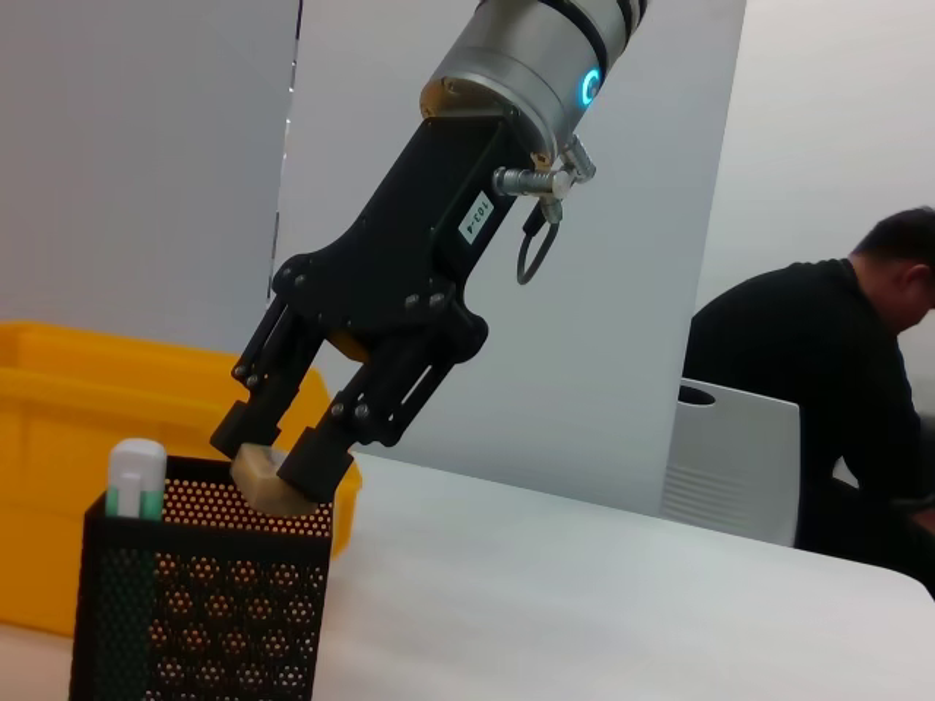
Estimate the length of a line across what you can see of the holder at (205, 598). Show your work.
Real size: about 6.9 cm
Edge pixels: (78, 574), (324, 595)
Apparent size = sqrt((324 - 78)^2 + (595 - 574)^2) = 247 px
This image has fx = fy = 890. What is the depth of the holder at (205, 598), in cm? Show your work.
Distance from the camera = focal length * real size / apparent size = 890 * 6.9 / 247 = 24.9 cm
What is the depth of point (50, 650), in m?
0.40
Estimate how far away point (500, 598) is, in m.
0.52
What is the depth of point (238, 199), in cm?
79.5
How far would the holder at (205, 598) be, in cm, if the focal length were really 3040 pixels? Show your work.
Distance from the camera = focal length * real size / apparent size = 3040 * 6.9 / 247 = 84.9 cm
